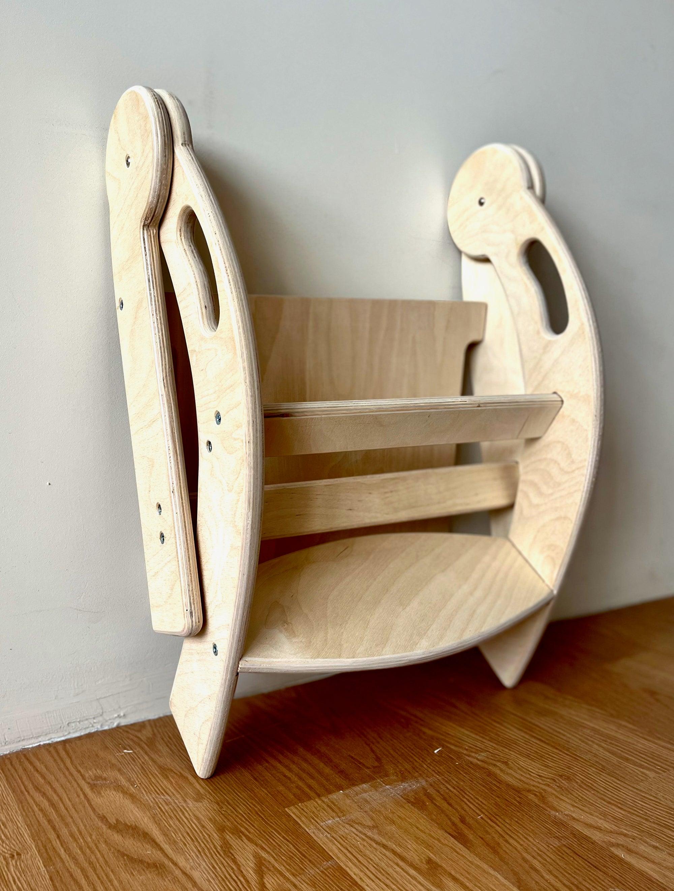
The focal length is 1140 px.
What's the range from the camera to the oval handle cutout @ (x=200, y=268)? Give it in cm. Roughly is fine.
109 centimetres from the camera.
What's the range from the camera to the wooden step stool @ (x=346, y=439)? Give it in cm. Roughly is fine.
110 centimetres from the camera.
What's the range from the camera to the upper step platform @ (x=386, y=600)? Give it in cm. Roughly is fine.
117 centimetres from the camera.
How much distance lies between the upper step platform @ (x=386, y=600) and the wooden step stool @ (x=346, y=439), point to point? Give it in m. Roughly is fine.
Close to 0.18 metres.
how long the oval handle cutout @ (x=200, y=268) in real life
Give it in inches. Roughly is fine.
Estimated 5 inches.
